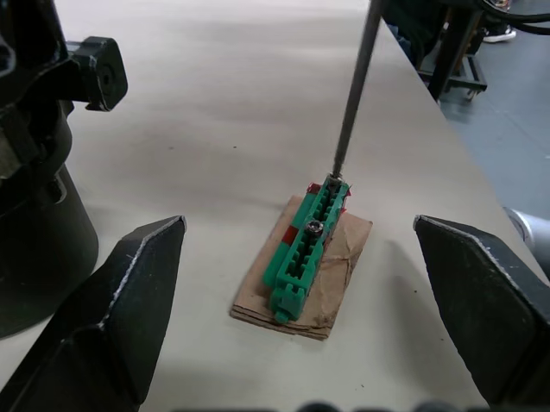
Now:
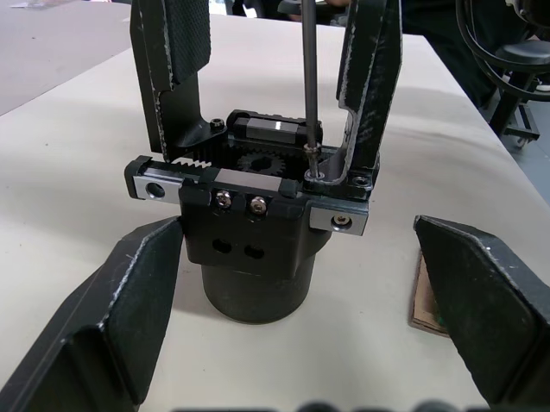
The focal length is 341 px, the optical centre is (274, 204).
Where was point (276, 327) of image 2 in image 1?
[19, 339]
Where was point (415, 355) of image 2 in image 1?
[225, 363]
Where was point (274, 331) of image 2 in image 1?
[11, 347]
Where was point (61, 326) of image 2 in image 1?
on the gripper
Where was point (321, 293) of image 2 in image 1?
hidden
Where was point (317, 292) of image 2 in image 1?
hidden
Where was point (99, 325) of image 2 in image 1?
on the gripper
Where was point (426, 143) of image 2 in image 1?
[323, 78]
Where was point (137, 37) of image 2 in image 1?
out of view
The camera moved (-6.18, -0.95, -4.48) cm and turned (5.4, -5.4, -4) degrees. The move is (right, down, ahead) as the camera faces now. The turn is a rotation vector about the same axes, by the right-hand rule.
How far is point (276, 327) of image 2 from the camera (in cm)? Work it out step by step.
Match in image 1: (19, 339)
Lens distortion: small
Without the rotation = (19, 339) rotated by (-5.4, 5.4, 4) degrees = (48, 351)
Parallax in x = 48 - 276 = -228 px
Pixels from centre = 48 - 274 = -226 px
Depth = (focal length * move right - pixels from centre * move ahead) / parallax = (341 * (-6.18) - (-226) * (-4.48)) / (-228) = (-2107.38 - 1012.48) / (-228) = -3119.86 / (-228) = 13.7 cm
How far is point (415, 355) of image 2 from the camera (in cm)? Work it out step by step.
Match in image 1: (225, 363)
Lens distortion: small
Without the rotation = (225, 363) rotated by (-5.4, 5.4, 4) degrees = (243, 399)
Parallax in x = 243 - 415 = -172 px
Pixels from centre = 243 - 274 = -31 px
Depth = (focal length * move right - pixels from centre * move ahead) / parallax = (341 * (-6.18) - (-31) * (-4.48)) / (-172) = (-2107.38 - 138.88) / (-172) = -2246.26 / (-172) = 13.1 cm
